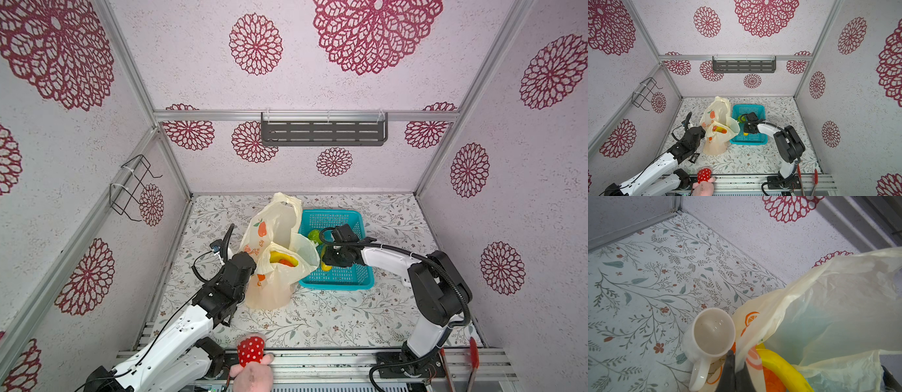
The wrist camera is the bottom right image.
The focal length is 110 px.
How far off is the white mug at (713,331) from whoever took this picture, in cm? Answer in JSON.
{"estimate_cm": 26.7}
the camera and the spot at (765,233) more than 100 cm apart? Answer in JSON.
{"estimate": false}
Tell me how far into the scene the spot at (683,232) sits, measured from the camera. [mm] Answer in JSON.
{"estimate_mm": 409}
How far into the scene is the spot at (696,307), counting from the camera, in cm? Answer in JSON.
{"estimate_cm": 28.9}
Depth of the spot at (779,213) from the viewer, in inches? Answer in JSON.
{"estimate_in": 16.7}
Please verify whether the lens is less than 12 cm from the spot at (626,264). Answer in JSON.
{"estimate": false}
